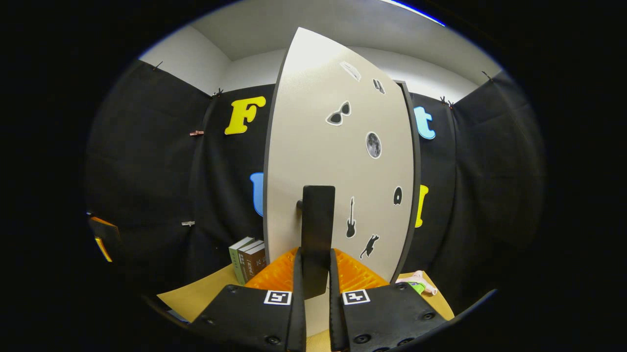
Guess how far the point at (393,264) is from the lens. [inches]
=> 5 inches
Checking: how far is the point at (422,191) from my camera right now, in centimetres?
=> 29 centimetres
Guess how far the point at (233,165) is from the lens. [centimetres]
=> 83 centimetres
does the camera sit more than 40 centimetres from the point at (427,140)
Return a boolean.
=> False
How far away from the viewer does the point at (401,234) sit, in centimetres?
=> 13 centimetres
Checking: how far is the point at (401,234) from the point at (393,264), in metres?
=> 0.04 metres
